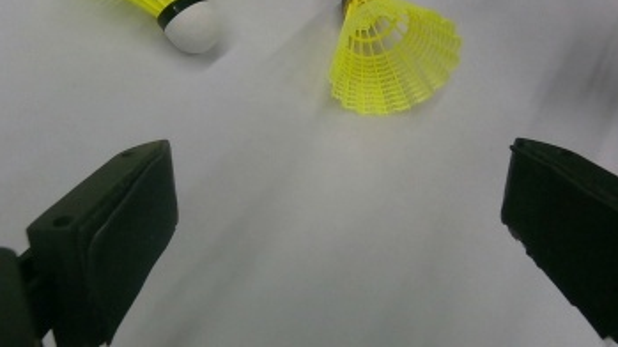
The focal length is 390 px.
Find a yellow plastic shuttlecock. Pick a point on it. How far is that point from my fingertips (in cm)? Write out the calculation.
Where the fingertips would meet: at (334, 159), depth ≈ 11.4 cm
Yellow plastic shuttlecock: at (395, 59), depth ≈ 21.6 cm
Forward = object depth - fingertip depth = 21.6 - 11.4 = 10.2 cm
Right of the fingertips ≈ 4.3 cm
Down from the fingertips ≈ -5.0 cm
Total distance = √(forward² + right² + down²) = √(10.2² + 4.3² + (-5.0)²) = 12.1 cm
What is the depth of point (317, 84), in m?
0.210
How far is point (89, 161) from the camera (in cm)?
16.4
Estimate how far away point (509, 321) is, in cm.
18.0
